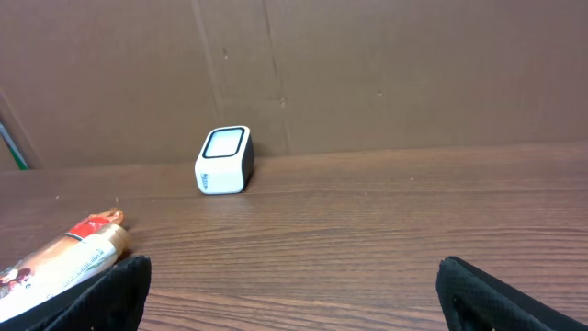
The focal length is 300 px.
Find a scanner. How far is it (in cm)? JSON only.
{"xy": [224, 160], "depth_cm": 52.8}
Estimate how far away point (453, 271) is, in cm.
8.6
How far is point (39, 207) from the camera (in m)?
0.62
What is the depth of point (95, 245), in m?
0.38
